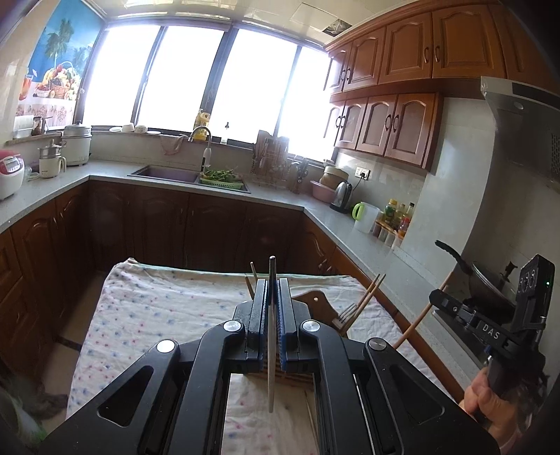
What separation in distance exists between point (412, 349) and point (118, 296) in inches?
30.47

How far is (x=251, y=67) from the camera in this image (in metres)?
1.559

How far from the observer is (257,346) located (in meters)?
0.071

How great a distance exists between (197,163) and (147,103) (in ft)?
2.697

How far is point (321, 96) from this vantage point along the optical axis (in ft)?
5.759

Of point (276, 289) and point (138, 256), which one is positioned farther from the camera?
point (138, 256)

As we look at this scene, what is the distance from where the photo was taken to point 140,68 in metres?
1.290

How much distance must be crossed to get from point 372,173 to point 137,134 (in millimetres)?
1936

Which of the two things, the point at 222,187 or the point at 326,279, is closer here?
the point at 326,279

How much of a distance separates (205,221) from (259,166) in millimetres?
619

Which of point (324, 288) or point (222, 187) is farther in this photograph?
point (222, 187)

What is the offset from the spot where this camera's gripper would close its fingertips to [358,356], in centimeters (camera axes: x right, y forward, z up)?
(3.2, -6.8, -1.0)

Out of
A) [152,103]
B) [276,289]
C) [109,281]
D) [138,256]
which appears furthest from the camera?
[152,103]

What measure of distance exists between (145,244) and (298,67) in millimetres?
2013

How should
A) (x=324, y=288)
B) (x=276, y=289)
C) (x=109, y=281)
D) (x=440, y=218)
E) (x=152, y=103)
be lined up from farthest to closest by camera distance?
(x=152, y=103)
(x=440, y=218)
(x=324, y=288)
(x=109, y=281)
(x=276, y=289)

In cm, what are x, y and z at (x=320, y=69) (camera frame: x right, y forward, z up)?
(50.5, 166.6, 159.2)

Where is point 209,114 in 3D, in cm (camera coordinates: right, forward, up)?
(-49.9, 157.8, 96.3)

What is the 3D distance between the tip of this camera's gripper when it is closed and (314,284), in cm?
56.9

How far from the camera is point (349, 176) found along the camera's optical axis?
5.965ft

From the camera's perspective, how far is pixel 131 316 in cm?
35.9

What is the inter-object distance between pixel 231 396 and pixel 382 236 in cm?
112.9

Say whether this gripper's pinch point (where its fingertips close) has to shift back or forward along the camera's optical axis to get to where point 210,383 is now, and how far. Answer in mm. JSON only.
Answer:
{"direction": "back", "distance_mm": 83}

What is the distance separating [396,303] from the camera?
1.934ft

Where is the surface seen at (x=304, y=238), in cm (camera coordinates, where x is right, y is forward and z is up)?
(21.5, 131.2, -5.4)

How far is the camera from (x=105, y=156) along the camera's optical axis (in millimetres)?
1384

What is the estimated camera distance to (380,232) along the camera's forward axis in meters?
1.141

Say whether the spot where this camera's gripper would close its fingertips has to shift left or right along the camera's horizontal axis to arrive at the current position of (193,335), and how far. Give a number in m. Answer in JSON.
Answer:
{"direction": "left", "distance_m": 0.152}
